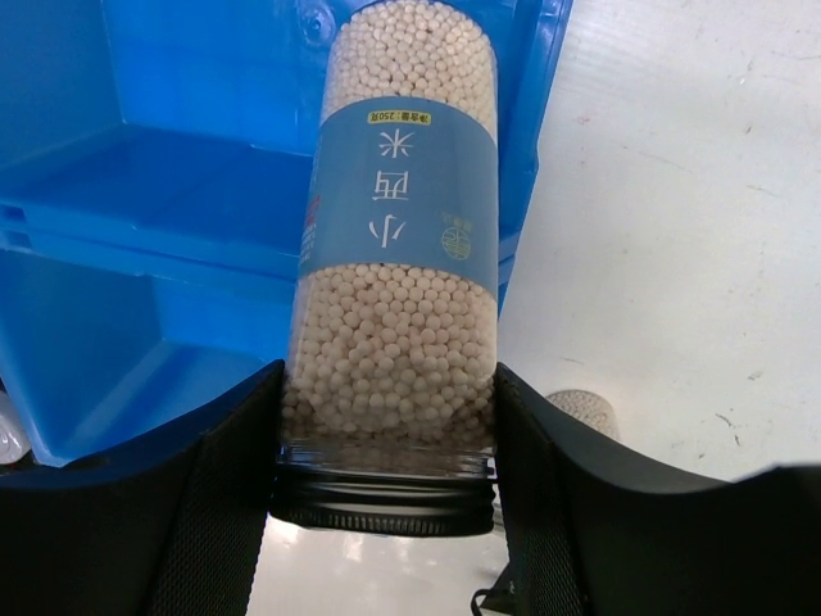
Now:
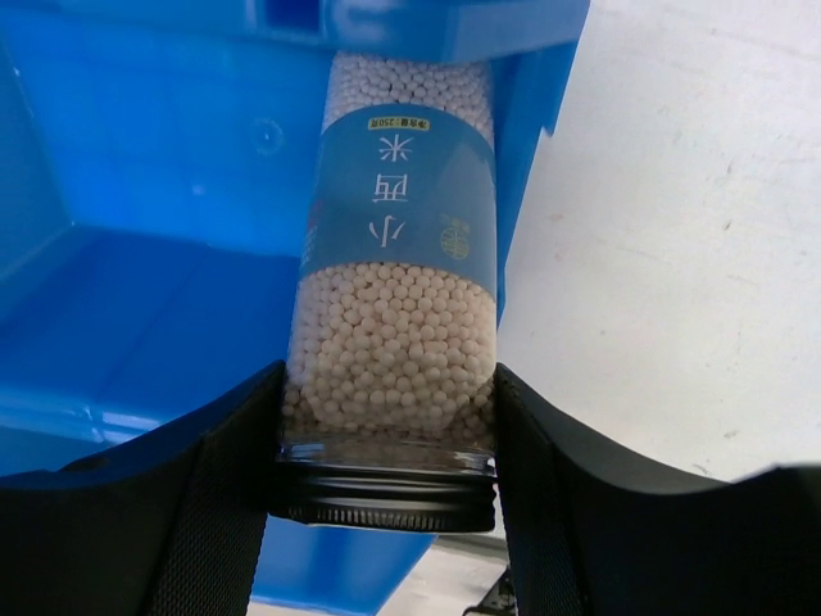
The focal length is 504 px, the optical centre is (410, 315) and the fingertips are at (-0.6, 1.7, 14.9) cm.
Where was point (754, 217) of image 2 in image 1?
[775, 119]
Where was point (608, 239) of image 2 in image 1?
[632, 144]
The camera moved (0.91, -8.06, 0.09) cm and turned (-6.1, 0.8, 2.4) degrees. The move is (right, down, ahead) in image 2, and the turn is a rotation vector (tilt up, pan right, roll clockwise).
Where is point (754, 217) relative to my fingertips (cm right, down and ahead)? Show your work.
Match in image 1: (775, 119)
Lens distortion: small
Corrected for the turn = (775, 119) rotated by (6.1, -0.8, -2.4) degrees = (772, 41)
Shift in y = 41 - 217 = -176 px
Pixels from centre = 41 - 315 = -274 px
Depth = (focal length * move down - pixels from centre * move ahead) / shift = (504 * (-8.06) - (-274) * 0.09) / (-176) = (-4062.24 - (-24.66)) / (-176) = -4037.58 / (-176) = 22.9 cm
Right of the camera: about 15.8 cm
Down from the camera: about -4.5 cm
Offset = (right, down, depth) - fingertips = (15.8, -4.5, 22.9) - (-0.6, 1.7, 14.9) = (16.4, -6.2, 8.0) cm
Between the fingers? no
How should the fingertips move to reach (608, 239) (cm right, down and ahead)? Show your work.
Match in image 1: (632, 144)
Lens distortion: small
Corrected for the turn = (632, 144) rotated by (6.1, -0.8, -2.4) degrees = (625, 73)
Shift in y = 73 - 239 = -166 px
Pixels from centre = 73 - 315 = -242 px
Depth = (focal length * move down - pixels from centre * move ahead) / shift = (504 * (-8.06) - (-242) * 0.09) / (-166) = (-4062.24 - (-21.78)) / (-166) = -4040.46 / (-166) = 24.3 cm
Right of the camera = (x - centre x) * depth / focal length = (608 - 410) * 24.3 / 504 = 9.5 cm
Down from the camera = (y - centre y) * depth / focal length = (239 - 315) * 24.3 / 504 = -3.7 cm
Offset = (right, down, depth) - fingertips = (9.5, -3.7, 24.3) - (-0.6, 1.7, 14.9) = (10.1, -5.4, 9.4) cm
Between the fingers? no
